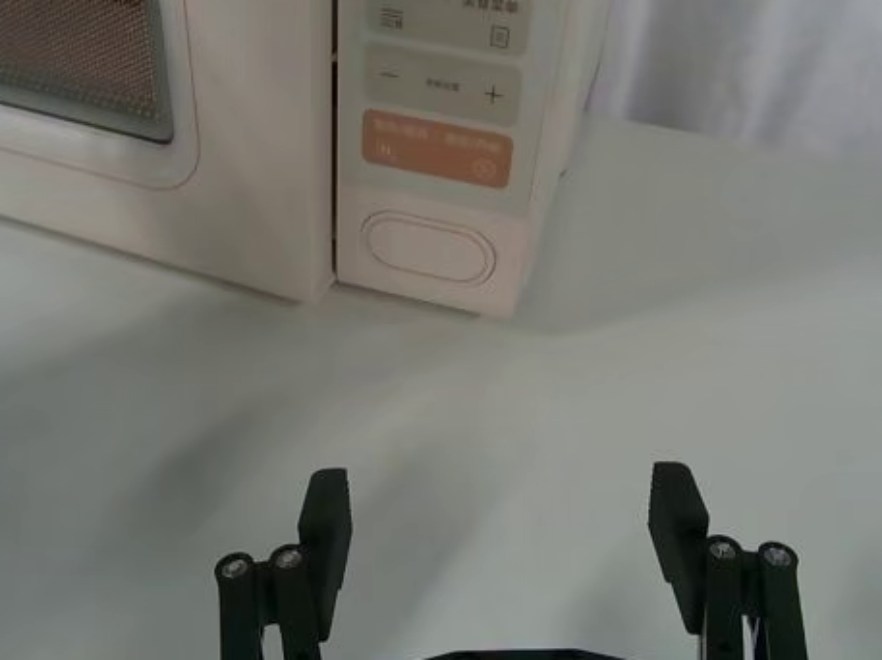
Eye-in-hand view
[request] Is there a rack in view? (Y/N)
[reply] N.
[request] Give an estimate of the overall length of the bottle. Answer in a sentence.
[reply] I don't see the bottle anywhere in the frame.
